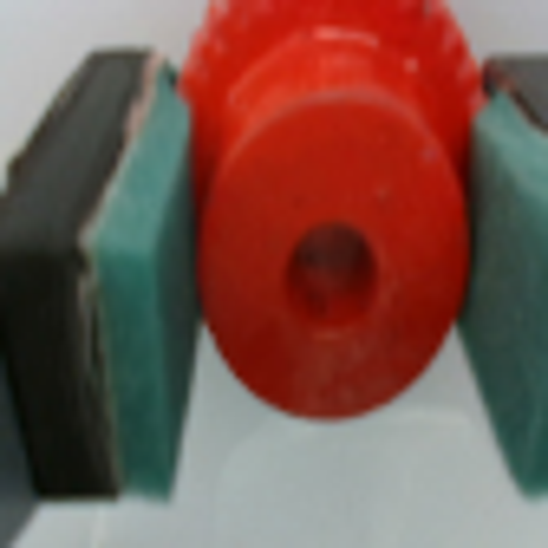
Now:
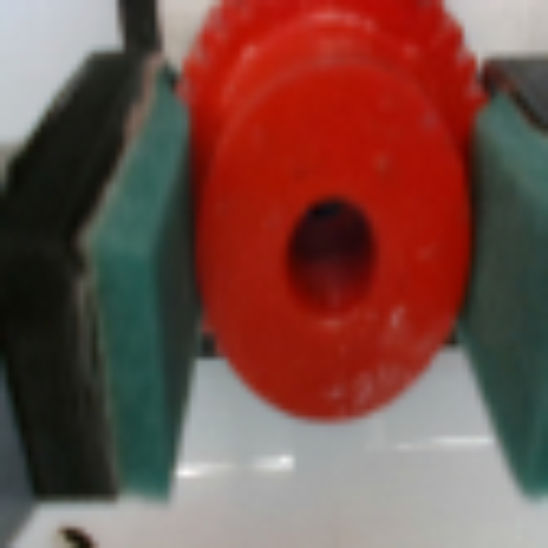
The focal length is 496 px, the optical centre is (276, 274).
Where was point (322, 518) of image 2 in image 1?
out of view
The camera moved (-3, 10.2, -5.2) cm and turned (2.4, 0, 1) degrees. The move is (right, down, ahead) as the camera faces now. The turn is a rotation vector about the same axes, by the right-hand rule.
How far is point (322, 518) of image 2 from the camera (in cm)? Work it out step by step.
In image 1: out of view, so can't triangulate
Estimated depth ≈ 49.1 cm
